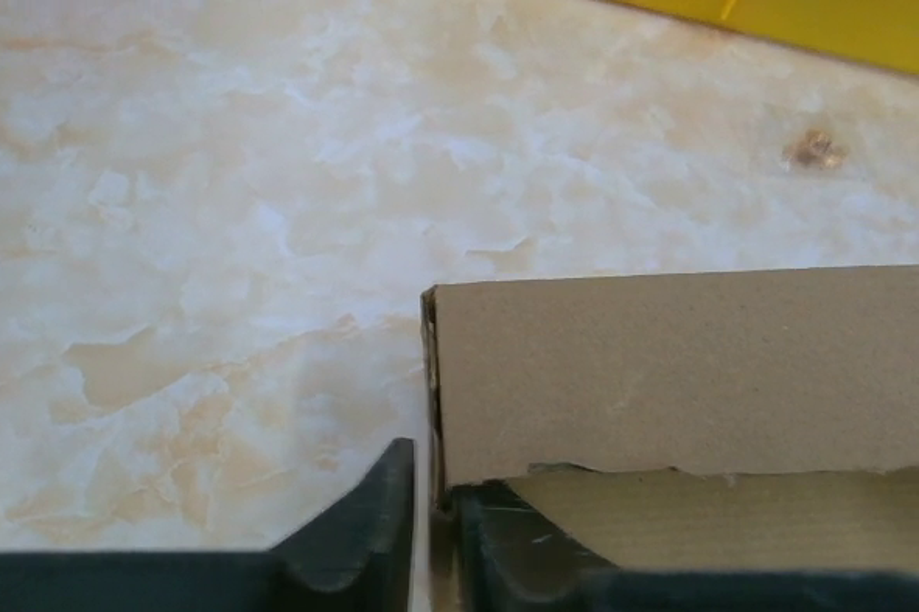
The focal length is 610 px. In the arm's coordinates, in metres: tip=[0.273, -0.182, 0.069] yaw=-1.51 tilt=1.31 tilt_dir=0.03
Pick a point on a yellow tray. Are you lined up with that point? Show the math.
Yellow tray: pixel (876, 31)
Spot straight below the gripper: (433, 451)
Error right in the image ≈ 0.211 m
Error up in the image ≈ 0.218 m
Image right, in the arm's axes = (cos(yaw), sin(yaw)) = (cos(-1.51), sin(-1.51)) = (0.061, -0.998)
Image up, in the arm's axes = (-sin(yaw), cos(yaw)) = (0.998, 0.061)
Move = error right · image right + error up · image up = 0.211 · (0.061, -0.998) + 0.218 · (0.998, 0.061) = (0.230, -0.197) m
Target = tip + move = (0.273, -0.182) + (0.230, -0.197) = (0.503, -0.379) m
Length of the move = √(0.230² + (-0.197)²) = 0.303 m
Lined up (within 0.02 m)? 0.303 ≥ 0.02, so no
